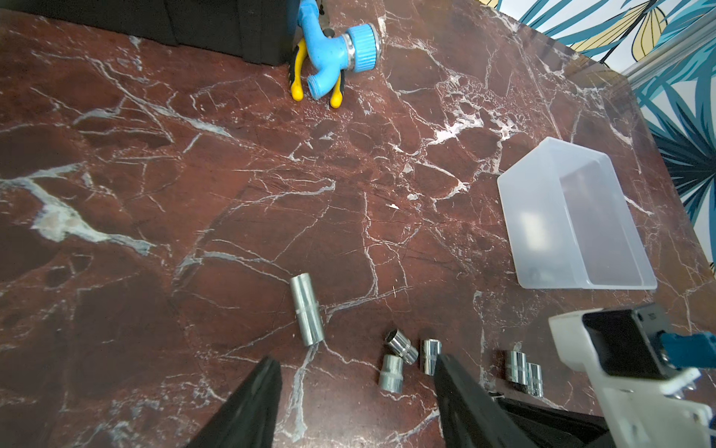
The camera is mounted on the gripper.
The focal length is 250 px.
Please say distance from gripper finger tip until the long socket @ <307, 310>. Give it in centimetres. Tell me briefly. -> About 9.7 centimetres.
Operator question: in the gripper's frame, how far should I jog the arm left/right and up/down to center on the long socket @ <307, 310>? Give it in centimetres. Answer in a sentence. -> Go 3.7 centimetres to the left and 4.9 centimetres down.
